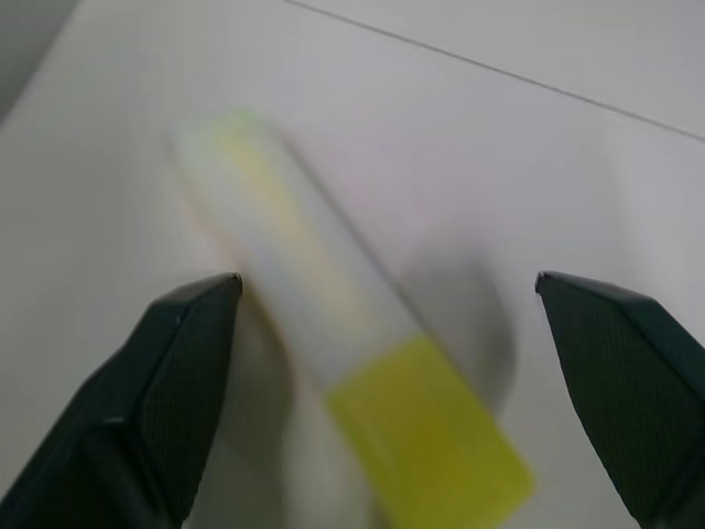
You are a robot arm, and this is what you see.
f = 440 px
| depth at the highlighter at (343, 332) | 10 cm |
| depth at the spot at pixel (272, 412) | 10 cm |
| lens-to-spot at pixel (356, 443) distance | 8 cm |
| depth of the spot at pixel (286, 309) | 10 cm |
